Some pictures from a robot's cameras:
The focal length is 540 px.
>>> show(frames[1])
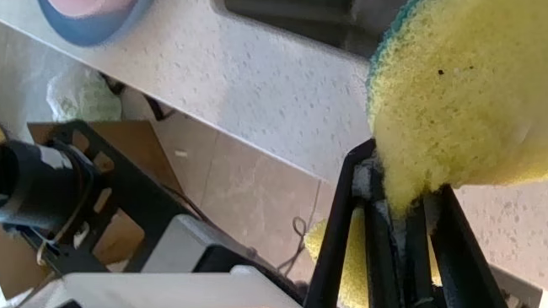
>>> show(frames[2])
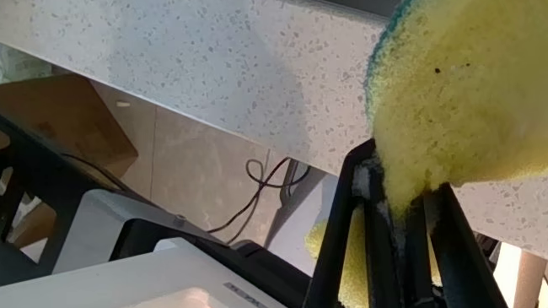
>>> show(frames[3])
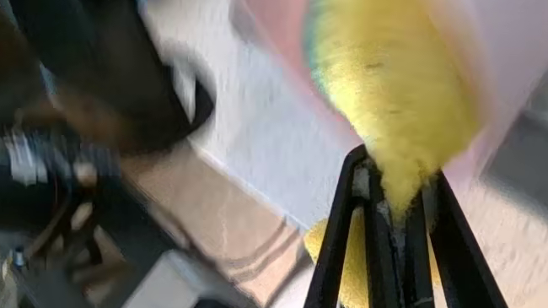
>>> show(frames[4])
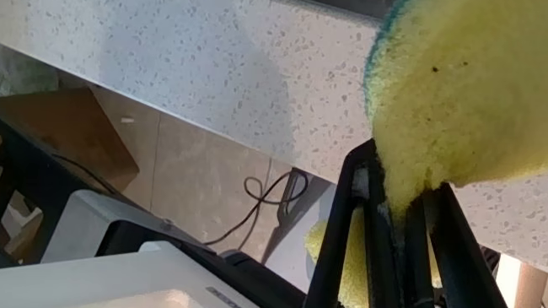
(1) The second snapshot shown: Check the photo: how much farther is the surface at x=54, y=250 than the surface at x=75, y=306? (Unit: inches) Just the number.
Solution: 8.0
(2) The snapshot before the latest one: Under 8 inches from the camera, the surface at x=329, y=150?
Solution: No.
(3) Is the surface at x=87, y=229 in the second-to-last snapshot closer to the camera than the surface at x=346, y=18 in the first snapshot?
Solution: Yes.
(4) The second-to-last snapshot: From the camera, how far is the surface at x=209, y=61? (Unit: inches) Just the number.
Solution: 16.6
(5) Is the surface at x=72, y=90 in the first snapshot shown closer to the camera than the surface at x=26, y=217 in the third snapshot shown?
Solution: No.
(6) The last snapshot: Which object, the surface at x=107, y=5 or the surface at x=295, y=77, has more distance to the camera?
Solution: surface at x=107, y=5
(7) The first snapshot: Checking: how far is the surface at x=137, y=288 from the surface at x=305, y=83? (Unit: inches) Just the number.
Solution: 8.1
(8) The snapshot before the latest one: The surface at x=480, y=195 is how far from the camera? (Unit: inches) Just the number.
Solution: 12.0
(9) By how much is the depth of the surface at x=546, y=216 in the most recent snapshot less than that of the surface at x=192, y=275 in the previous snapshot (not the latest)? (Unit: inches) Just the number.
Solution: 8.0
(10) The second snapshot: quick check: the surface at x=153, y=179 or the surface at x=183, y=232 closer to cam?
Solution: surface at x=183, y=232
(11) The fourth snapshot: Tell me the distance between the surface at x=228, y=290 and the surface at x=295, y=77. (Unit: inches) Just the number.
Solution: 7.4
